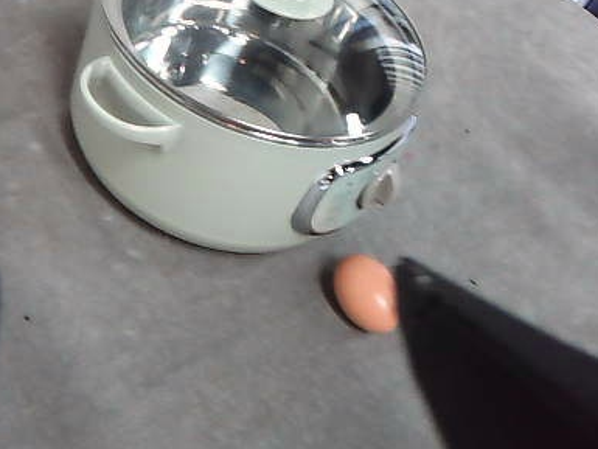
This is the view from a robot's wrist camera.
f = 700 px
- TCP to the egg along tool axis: 31.4cm
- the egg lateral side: right
